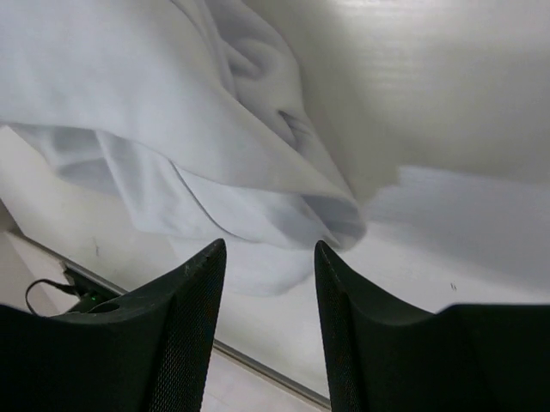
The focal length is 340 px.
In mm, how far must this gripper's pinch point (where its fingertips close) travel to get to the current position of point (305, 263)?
80

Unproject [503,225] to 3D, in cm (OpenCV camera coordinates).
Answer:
(10.0, 1.0, 15.1)

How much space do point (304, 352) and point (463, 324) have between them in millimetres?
295

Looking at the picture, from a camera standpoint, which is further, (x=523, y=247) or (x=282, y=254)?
(x=282, y=254)

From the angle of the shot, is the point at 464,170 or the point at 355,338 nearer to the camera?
the point at 355,338

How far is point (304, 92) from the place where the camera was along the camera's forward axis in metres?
0.168

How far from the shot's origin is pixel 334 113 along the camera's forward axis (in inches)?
6.52

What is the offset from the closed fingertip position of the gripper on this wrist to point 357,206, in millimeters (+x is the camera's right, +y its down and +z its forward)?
(46, -18, 33)

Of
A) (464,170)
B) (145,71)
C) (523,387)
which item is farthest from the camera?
(464,170)

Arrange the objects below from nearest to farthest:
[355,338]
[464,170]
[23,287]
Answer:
[355,338], [464,170], [23,287]

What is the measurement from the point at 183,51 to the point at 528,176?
0.143m

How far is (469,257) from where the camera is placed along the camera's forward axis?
0.553 feet

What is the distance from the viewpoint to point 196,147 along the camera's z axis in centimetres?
12.9

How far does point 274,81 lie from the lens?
0.489 feet

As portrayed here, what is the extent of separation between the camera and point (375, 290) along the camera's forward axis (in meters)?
0.091

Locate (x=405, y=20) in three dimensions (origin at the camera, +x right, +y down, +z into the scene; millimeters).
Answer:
(48, -71, 130)

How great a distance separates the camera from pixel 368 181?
0.578 feet

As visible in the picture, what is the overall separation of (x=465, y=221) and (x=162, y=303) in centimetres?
14.2

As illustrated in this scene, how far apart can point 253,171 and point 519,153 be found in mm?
106

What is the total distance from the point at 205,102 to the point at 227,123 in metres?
0.011

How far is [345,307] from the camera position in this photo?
7.8cm

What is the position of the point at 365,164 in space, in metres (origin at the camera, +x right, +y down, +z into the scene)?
(0.042, -0.020, 0.171)

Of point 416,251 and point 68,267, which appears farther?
point 68,267

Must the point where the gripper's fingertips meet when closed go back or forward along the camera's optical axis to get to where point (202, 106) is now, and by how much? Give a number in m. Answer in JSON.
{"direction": "back", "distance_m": 0.026}

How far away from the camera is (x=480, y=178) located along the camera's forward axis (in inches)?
5.75

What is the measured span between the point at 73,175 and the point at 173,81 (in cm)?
14.5

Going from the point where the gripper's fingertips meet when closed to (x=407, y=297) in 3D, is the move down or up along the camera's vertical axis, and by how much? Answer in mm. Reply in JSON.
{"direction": "down", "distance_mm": 38}
